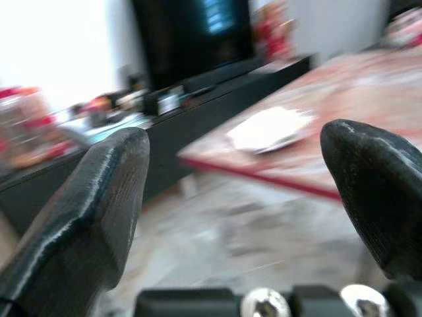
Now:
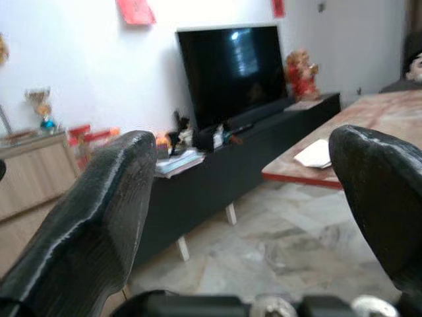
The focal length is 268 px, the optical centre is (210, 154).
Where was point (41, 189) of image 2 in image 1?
out of view
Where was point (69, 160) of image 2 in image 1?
out of view
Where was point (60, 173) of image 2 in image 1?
out of view
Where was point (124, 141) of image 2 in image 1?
on the gripper
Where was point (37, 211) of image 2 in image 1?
out of view
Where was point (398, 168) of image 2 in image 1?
on the gripper
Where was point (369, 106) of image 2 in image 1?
[338, 61]
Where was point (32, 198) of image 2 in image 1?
out of view
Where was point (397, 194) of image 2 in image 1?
on the gripper
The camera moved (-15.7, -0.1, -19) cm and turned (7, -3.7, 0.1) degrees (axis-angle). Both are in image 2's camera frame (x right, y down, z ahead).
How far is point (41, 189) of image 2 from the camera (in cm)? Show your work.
Same point in image 1: out of view, so can't triangulate
Estimated depth ≈ 75.9 cm
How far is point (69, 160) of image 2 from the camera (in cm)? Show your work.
Same point in image 1: out of view, so can't triangulate
Estimated depth ≈ 79.9 cm
